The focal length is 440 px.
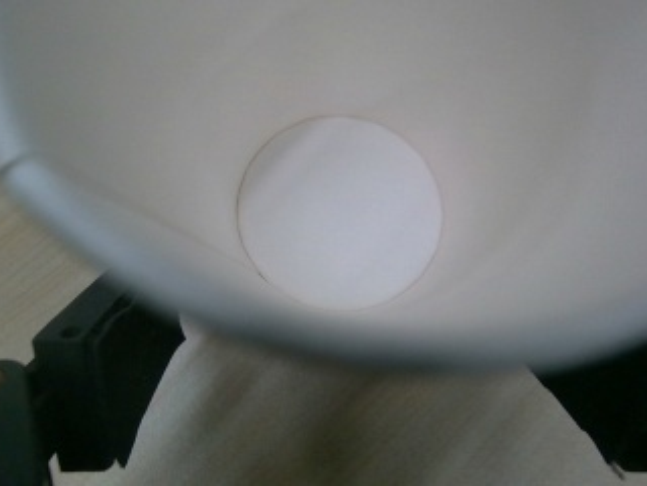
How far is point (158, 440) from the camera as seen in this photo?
0.114m

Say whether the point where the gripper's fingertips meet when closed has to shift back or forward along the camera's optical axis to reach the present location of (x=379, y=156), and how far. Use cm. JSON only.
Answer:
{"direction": "forward", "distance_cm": 2.4}

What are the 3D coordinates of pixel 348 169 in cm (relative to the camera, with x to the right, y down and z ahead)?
(0.8, -2.3, 13.7)

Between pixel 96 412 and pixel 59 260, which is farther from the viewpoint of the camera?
pixel 59 260

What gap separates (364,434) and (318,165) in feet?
0.258

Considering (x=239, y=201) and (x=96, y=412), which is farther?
(x=239, y=201)

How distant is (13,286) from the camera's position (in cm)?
12.2

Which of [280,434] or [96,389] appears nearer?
[96,389]

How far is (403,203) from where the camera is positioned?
135mm

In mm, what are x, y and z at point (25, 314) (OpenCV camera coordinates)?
(-85, 21, 120)

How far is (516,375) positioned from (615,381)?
0.056 m

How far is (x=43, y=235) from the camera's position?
0.126 metres

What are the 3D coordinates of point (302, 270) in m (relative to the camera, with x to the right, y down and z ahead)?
(-0.006, 0.008, 0.128)

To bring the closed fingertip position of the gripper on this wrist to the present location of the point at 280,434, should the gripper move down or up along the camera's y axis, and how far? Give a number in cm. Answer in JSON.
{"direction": "down", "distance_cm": 4.4}

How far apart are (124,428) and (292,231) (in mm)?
74

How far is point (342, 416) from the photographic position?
0.119 meters

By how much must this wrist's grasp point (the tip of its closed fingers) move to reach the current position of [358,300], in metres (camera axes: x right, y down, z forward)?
(0.007, 0.009, 0.013)

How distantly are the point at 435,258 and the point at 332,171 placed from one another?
0.133 feet

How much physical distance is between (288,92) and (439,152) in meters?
0.048

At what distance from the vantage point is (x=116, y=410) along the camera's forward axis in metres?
0.066

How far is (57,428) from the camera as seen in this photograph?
62 mm

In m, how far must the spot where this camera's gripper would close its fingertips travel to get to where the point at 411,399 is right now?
0.042

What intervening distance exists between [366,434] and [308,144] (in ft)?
0.282

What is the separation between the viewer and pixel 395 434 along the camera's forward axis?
0.389 feet

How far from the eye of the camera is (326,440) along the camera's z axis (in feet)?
0.384
